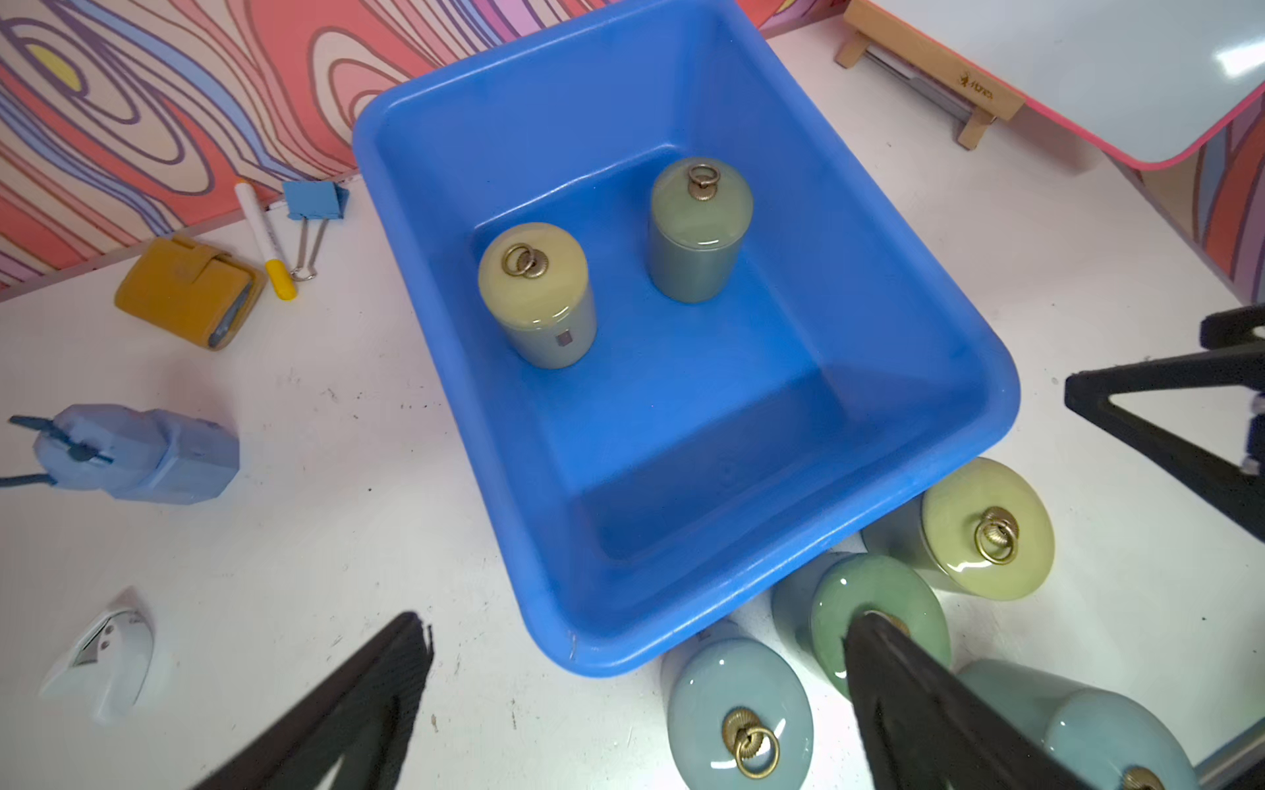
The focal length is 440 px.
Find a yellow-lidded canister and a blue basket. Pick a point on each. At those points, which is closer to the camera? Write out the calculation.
Yellow-lidded canister: pixel (534, 267), depth ~ 30.7 cm
Blue basket: pixel (753, 418), depth ~ 37.9 cm
Depths: 30.7 < 37.9
Closer: yellow-lidded canister
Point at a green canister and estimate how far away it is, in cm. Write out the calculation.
Pixel: (700, 199)
Opposite edges: (650, 227), (745, 234)
Apparent size = sqrt((745 - 650)**2 + (234 - 227)**2) = 95 px
True size ~ 7.3 cm
Depth = focal length * true size / apparent size = 440 * 7.3 / 95 = 33.8 cm
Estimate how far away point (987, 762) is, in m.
0.060
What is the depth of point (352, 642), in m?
0.329
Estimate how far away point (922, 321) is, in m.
0.297
